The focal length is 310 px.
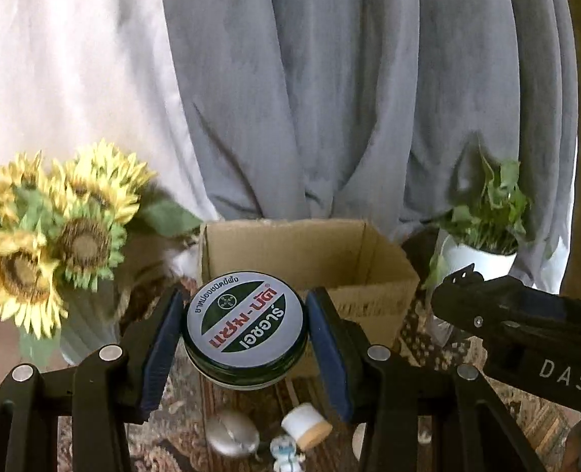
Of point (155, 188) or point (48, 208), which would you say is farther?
point (155, 188)

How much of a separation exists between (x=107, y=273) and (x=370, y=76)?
0.393 m

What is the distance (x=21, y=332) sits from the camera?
7.99 inches

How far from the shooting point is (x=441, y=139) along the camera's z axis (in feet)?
1.467

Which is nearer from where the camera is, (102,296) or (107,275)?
(107,275)

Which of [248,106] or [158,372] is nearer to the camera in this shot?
[158,372]

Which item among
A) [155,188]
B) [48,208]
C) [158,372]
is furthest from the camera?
[155,188]

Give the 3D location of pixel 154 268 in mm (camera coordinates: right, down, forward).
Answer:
(-224, 58, 482)

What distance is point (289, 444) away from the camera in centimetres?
26.5

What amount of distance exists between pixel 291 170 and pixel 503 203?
29.7cm

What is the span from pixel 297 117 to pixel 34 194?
321 mm

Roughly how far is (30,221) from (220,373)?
20.3cm

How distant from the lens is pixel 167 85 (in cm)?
38.1

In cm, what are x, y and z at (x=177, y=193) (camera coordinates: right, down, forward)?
(-15.5, -5.8, 40.7)

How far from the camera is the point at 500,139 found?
39.1cm

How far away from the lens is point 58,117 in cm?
30.5

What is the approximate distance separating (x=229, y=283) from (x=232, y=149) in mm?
317

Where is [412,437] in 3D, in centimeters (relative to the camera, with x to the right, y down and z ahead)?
(2.7, 4.2, 5.2)

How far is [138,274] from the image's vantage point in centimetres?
46.7

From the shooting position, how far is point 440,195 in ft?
1.702

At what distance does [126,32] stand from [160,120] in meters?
0.128

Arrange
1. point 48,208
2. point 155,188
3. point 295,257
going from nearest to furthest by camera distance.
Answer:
point 48,208, point 155,188, point 295,257

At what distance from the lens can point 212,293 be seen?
12.0 cm
